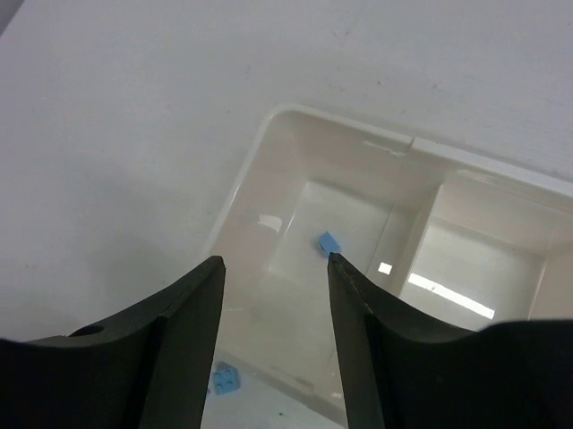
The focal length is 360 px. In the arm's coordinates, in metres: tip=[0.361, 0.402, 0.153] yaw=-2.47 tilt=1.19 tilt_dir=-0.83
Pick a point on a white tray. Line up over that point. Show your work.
White tray: at (295, 121)
Going straight down, the gripper lands at: (311, 291)
Gap right in the image ~ 0.005 m (measured parallel to the ground, though from here the point appears left of the landing spot)
Gap up in the image ~ 0.089 m
Image right, in the arm's axes = (cos(yaw), sin(yaw)) = (cos(-2.47), sin(-2.47)) = (-0.783, -0.622)
Image up, in the arm's axes = (-sin(yaw), cos(yaw)) = (0.622, -0.783)
Move = gap right * image right + gap up * image up = 0.005 * (-0.783, -0.622) + 0.089 * (0.622, -0.783) = (0.051, -0.073) m
Target = tip + move = (0.361, 0.402) + (0.051, -0.073) = (0.412, 0.329) m
Length of the move = sqrt(0.051**2 + (-0.073)**2) = 0.089 m
Lined up already (within 0.02 m)? 0.089 >= 0.02, so no
